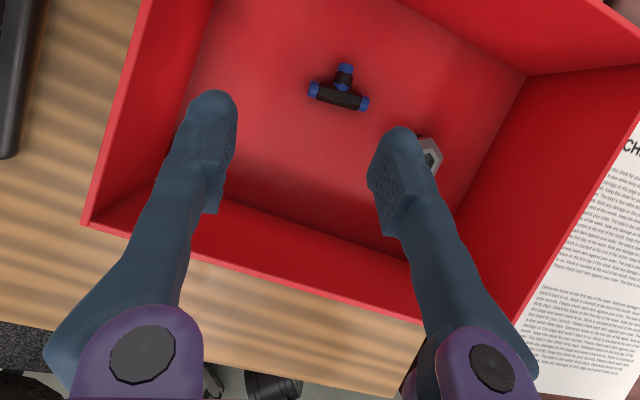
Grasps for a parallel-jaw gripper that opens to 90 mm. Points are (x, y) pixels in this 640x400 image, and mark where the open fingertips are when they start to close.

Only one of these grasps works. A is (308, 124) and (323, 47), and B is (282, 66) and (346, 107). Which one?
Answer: A

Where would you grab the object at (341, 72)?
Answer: [[331, 119], [349, 49]]

